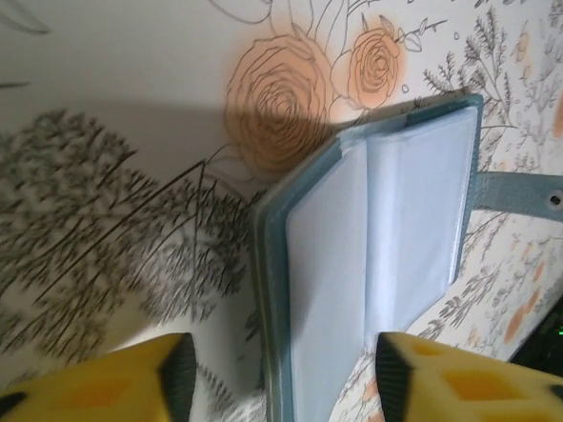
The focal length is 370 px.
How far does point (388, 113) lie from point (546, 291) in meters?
0.379

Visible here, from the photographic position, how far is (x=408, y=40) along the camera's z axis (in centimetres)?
13.4

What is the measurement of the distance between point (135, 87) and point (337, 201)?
64mm

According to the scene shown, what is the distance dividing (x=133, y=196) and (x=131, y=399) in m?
0.045

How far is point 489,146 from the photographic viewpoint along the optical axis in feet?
0.665

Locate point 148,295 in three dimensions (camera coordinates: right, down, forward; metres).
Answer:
(-0.035, 0.022, 0.097)

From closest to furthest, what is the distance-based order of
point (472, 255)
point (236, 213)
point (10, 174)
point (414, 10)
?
1. point (10, 174)
2. point (236, 213)
3. point (414, 10)
4. point (472, 255)

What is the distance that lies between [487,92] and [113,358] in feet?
0.641

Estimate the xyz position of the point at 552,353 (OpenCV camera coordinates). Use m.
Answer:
(0.311, 0.164, 0.422)

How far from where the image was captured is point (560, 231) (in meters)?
0.359

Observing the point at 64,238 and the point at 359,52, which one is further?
the point at 359,52

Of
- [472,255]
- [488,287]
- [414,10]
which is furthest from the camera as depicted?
[488,287]

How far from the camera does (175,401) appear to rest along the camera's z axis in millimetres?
78

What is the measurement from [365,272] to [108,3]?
11.9cm

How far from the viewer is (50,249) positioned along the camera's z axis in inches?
3.10

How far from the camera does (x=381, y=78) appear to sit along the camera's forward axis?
131mm

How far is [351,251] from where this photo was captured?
0.130 metres

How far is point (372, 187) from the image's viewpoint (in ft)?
0.424

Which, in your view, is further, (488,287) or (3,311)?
(488,287)

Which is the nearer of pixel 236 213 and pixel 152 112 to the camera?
pixel 152 112

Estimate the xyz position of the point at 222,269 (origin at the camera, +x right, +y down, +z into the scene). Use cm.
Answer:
(-1.8, 1.7, 11.0)

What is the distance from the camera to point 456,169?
0.169m

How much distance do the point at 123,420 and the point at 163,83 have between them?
67 mm
